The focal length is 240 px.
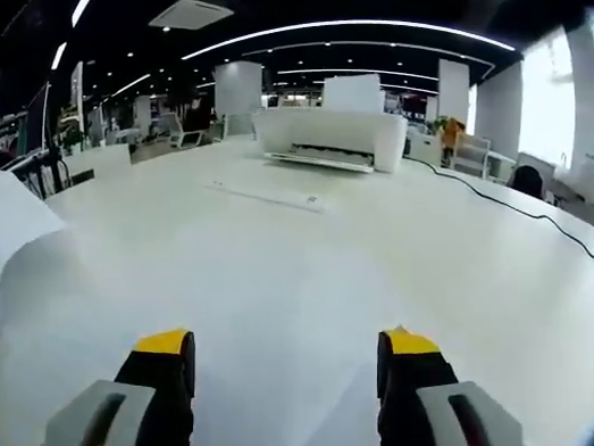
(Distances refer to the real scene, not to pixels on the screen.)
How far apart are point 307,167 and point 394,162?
0.724 ft

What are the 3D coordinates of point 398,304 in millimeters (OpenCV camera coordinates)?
(82, 65, 173)

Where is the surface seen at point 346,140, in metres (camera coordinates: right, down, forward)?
(0.132, -0.216, 0.593)

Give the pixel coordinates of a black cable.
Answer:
[528, 215]

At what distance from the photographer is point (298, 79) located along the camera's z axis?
515.2cm

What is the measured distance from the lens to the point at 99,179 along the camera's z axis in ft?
1.78

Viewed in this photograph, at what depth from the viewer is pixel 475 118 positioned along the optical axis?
4.04 metres

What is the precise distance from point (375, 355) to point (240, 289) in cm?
11.6

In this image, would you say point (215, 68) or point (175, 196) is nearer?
point (175, 196)

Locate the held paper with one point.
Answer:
(2, 237)

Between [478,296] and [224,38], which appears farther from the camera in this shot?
[224,38]

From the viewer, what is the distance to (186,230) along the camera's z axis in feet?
0.91

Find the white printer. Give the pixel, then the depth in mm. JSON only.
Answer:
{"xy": [333, 139], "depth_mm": 612}

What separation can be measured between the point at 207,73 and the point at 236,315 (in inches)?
252.05

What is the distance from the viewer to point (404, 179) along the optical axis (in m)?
0.54

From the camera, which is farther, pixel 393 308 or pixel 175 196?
pixel 175 196

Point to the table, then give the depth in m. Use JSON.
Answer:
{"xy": [295, 257], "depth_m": 0.233}

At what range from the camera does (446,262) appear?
227mm

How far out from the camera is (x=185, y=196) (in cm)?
39.4

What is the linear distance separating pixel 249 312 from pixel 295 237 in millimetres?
124

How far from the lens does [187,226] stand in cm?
28.6
